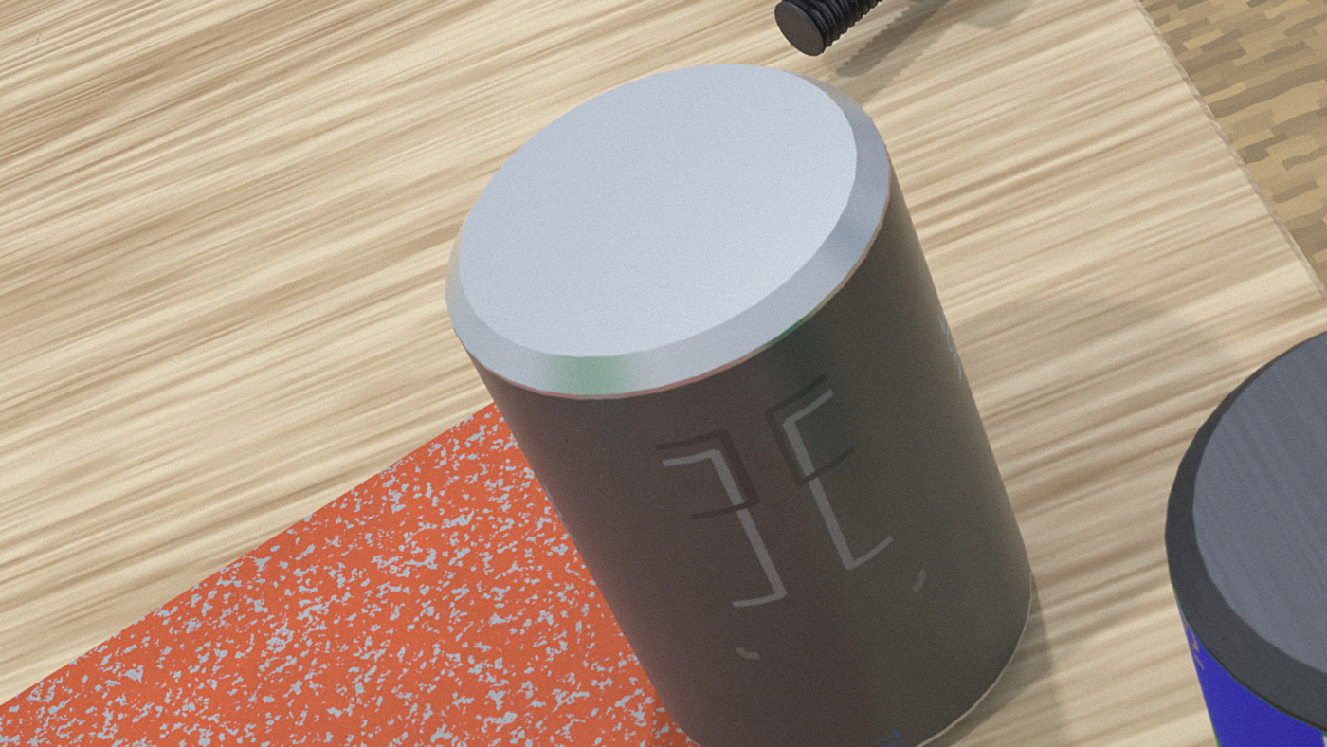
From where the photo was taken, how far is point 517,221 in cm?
36.9

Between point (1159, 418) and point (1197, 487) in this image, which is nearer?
point (1197, 487)

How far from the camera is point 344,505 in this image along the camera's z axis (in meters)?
0.503

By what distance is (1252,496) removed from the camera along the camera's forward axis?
26.8 cm

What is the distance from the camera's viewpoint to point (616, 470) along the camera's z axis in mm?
354

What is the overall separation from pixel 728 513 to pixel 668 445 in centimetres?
1.8

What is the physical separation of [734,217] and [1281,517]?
114 millimetres

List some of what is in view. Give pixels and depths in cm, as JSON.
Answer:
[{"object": "can", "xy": [748, 408], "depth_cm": 34.3}]

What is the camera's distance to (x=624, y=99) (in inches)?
15.06

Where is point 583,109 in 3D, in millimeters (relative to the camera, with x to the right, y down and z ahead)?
(-13, -44, 384)

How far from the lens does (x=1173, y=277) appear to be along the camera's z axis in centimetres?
46.8

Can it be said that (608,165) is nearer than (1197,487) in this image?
No

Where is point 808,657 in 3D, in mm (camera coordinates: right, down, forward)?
(24, 47, 382)

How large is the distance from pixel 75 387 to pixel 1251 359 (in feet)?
0.934

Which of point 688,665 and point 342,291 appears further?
point 342,291

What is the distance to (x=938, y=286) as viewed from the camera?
489 mm

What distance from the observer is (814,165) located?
0.354 m
